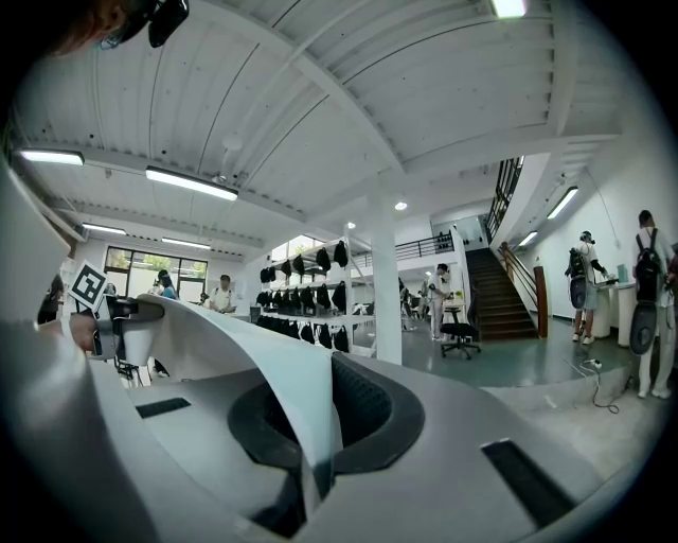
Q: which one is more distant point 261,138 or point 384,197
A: point 384,197
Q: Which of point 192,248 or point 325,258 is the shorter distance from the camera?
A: point 325,258
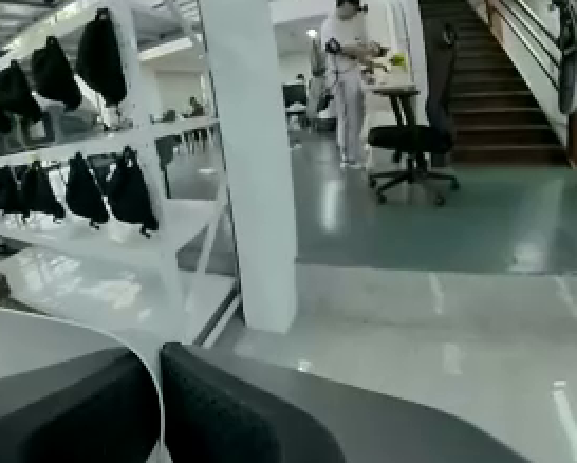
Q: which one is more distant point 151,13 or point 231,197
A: point 231,197
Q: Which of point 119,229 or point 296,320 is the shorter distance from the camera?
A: point 119,229
